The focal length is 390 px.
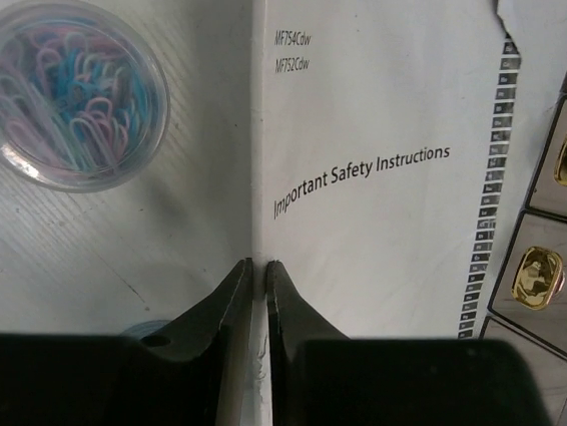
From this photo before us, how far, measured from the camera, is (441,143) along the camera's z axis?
0.780ft

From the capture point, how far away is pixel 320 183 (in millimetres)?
213

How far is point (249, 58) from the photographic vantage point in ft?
0.619

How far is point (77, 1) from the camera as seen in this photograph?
160 mm

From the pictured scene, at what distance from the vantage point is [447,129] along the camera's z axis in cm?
23.7

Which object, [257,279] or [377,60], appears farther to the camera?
[377,60]

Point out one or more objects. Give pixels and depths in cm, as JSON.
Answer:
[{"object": "safety leaflet", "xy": [377, 130], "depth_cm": 21.9}, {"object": "paper-clip tub", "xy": [64, 92], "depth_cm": 12.6}]

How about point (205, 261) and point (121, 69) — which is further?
point (205, 261)

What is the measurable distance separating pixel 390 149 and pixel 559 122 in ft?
0.426

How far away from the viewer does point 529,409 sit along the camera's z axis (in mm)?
30

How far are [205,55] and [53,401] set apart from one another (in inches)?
6.87

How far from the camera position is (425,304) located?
0.263m

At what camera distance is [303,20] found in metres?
0.189

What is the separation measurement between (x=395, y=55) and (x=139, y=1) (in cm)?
13.0

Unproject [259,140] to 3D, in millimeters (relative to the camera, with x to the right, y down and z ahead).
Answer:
(-12, -35, 194)

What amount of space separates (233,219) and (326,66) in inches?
3.54

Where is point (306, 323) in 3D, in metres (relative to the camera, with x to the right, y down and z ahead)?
(0.005, 0.025, 0.087)

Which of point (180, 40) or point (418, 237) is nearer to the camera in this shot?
point (180, 40)
